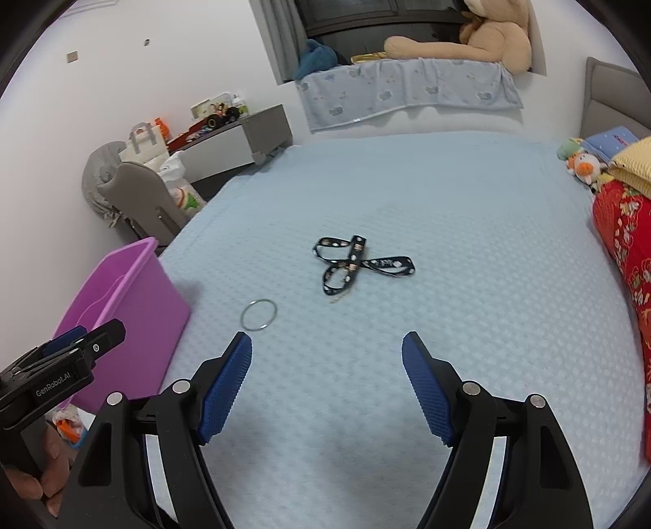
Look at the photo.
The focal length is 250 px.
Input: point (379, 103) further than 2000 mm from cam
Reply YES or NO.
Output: NO.
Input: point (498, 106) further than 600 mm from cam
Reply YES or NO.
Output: YES.
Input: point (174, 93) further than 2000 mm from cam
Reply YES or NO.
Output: NO.
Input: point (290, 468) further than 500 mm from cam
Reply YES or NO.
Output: NO.
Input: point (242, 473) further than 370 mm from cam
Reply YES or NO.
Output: NO.
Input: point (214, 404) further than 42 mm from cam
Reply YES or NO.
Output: YES.
